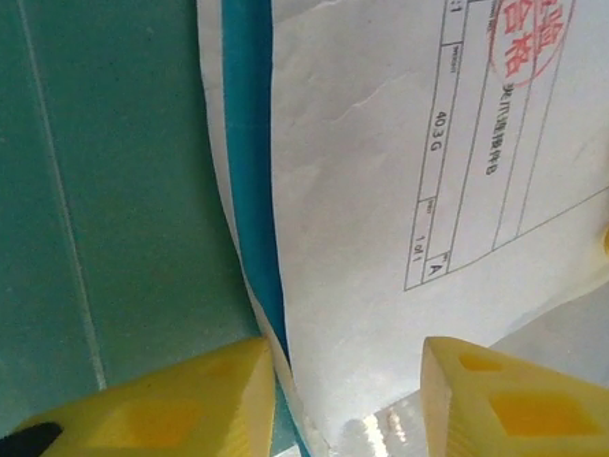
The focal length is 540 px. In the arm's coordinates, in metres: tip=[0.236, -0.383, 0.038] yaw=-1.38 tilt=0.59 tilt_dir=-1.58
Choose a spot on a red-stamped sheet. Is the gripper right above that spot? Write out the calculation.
Red-stamped sheet: pixel (422, 82)
Where the gripper would land: (308, 314)
Error right in the image ~ 0.023 m
Error up in the image ~ 0.043 m
Image right, in the arm's axes = (cos(yaw), sin(yaw)) = (cos(-1.38), sin(-1.38)) = (0.190, -0.982)
Image up, in the arm's axes = (-sin(yaw), cos(yaw)) = (0.982, 0.190)
Move = error right * image right + error up * image up = 0.023 * (0.190, -0.982) + 0.043 * (0.982, 0.190) = (0.047, -0.014) m
Target = tip + move = (0.236, -0.383) + (0.047, -0.014) = (0.283, -0.397) m
Length of the move = sqrt(0.047**2 + (-0.014)**2) = 0.049 m
Lined up (within 0.02 m)? 0.049 >= 0.02, so no
